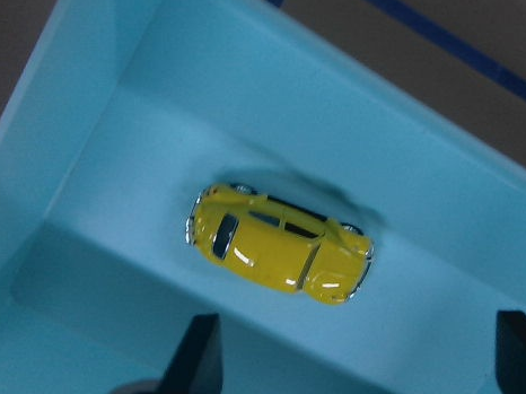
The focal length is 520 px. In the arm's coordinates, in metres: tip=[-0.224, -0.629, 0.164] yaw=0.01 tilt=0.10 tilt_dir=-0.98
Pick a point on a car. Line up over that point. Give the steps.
Car: pixel (290, 248)
Where the gripper would land: (322, 189)
Error right in the picture ~ -0.020 m
Error up in the picture ~ -0.024 m
Picture right, in the arm's axes = (cos(yaw), sin(yaw)) = (cos(0.01), sin(0.01)) = (1.000, 0.010)
Picture up, in the arm's axes = (-sin(yaw), cos(yaw)) = (-0.010, 1.000)
Move = error right * picture right + error up * picture up = -0.020 * (1.000, 0.010) + (-0.024) * (-0.010, 1.000) = (-0.020, -0.024) m
Target = tip + move = (-0.224, -0.629) + (-0.020, -0.024) = (-0.244, -0.653) m
Distance to move = sqrt((-0.020)**2 + (-0.024)**2) = 0.031 m
Lined up before the move (within 0.02 m)? 0.031 >= 0.02, so no
